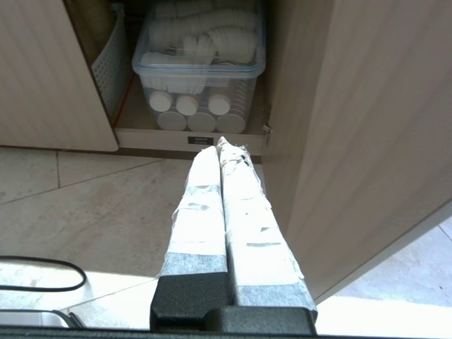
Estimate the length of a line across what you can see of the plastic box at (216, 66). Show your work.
True span ~ 30.0 cm
Edges: (133, 66), (264, 66)
Span in the image = 264 - 133 = 131 px
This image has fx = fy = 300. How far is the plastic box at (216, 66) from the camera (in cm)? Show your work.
Distance = focal length * true span / span in the image = 300 * 30.0 / 131 = 68.7 cm
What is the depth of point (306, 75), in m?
0.464
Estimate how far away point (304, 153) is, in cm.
48.1
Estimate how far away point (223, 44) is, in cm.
75.9
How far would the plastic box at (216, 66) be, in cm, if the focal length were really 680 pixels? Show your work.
Distance = focal length * true span / span in the image = 680 * 30.0 / 131 = 155.7 cm
